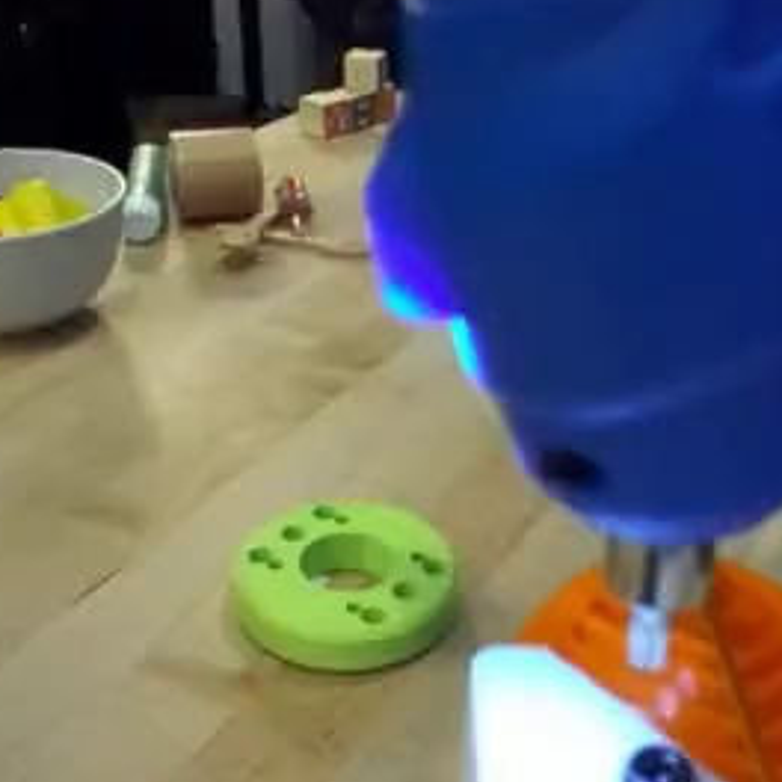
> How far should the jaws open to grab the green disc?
8.5 cm
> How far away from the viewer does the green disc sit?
44.3 cm
